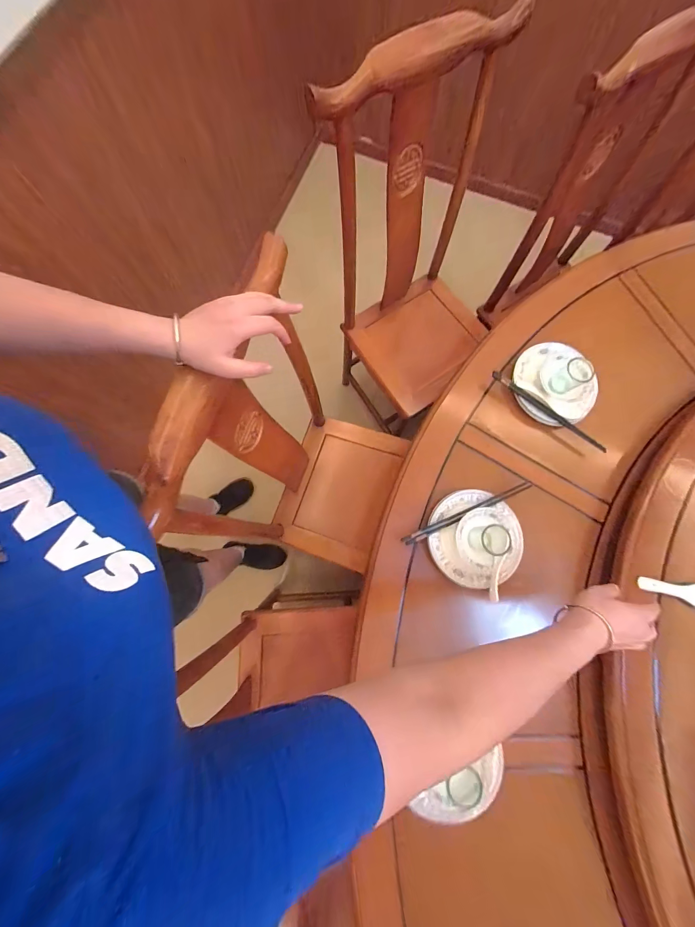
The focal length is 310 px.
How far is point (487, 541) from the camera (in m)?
0.535
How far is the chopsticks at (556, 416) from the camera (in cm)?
62.5
